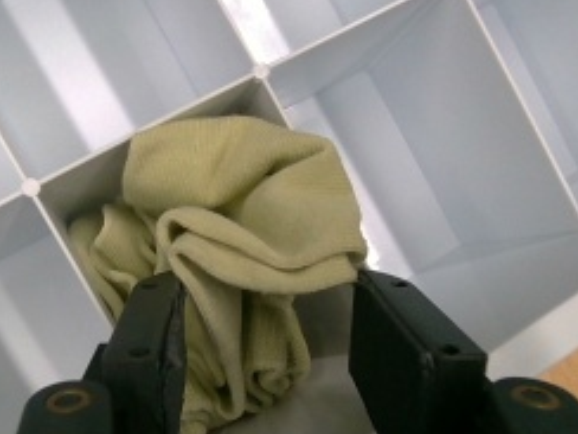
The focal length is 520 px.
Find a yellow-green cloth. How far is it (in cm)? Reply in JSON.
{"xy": [197, 233], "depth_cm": 9.3}
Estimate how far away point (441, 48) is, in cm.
14.5
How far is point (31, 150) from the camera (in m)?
0.16
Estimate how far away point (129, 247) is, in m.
0.13
